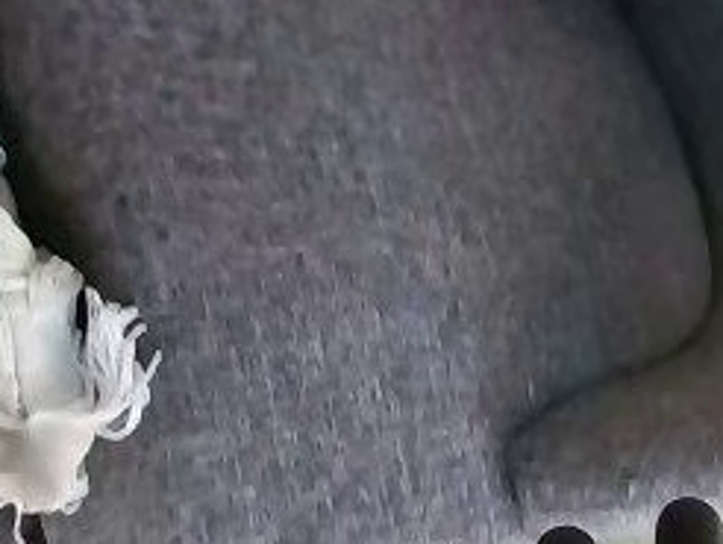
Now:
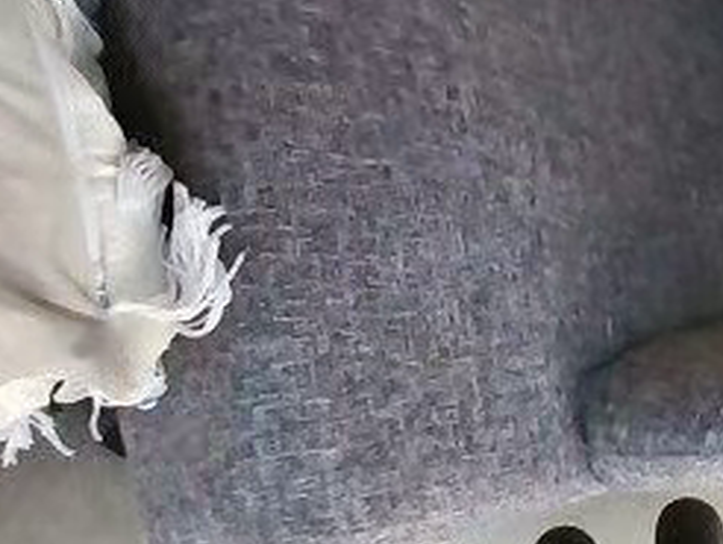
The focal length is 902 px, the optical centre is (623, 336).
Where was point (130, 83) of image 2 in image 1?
[35, 191]
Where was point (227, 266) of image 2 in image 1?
[145, 366]
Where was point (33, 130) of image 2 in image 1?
out of view
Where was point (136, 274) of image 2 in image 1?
[53, 382]
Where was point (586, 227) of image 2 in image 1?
[501, 293]
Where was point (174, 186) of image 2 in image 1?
[86, 292]
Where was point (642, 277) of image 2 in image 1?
[559, 335]
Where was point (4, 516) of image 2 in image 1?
out of view
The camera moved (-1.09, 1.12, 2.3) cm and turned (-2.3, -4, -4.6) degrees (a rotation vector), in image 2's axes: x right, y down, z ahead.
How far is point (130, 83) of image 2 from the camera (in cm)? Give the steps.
In image 1: (35, 191)
Lens distortion: small
Without the rotation = (35, 191) rotated by (2.3, 4, 4.6) degrees = (131, 118)
Disparity in y = 118 - 83 = 35 px
Pixels from centre = 118 - 336 = -218 px
Depth = (focal length × move down - pixels from centre × move ahead) / disparity = (902 × 1.12 - (-218) × 2.3) / 35 = (1010.24 - (-501.4)) / 35 = 1511.64 / 35 = 43.2 cm
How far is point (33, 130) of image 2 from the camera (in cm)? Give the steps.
In image 1: out of view, so can't triangulate
Depth ≈ 36.3 cm
